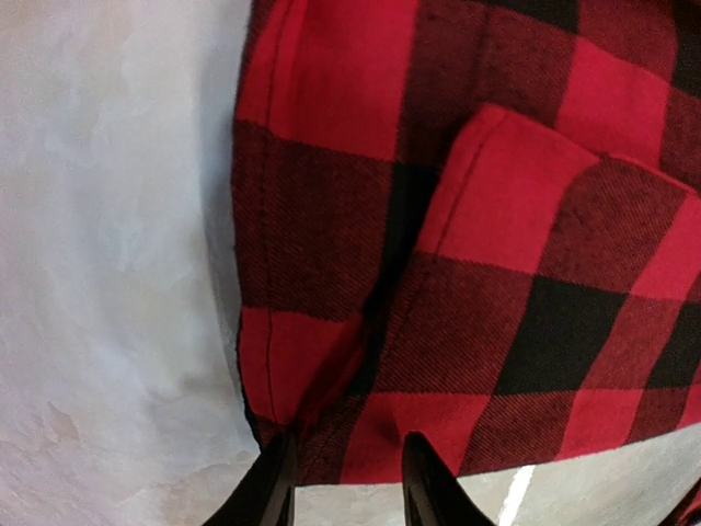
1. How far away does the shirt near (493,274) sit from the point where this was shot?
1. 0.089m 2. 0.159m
1. 0.089m
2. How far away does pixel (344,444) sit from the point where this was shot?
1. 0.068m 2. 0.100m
2. 0.100m
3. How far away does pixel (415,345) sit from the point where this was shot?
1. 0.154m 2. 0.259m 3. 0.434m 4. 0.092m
4. 0.092m
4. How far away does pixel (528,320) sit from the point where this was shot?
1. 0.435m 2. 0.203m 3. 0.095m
3. 0.095m
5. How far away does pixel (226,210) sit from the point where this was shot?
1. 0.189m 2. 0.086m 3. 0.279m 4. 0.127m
2. 0.086m
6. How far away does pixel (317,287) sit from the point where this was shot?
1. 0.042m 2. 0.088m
2. 0.088m
